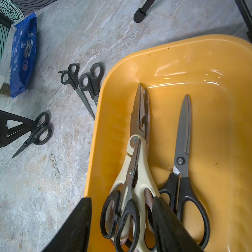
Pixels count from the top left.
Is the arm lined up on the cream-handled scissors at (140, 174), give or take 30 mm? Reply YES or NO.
NO.
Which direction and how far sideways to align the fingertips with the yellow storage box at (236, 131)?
125 mm to the right.
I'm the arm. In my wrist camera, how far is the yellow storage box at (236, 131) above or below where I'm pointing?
13 mm up.
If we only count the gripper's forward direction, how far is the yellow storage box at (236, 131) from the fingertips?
Roughly 71 mm.
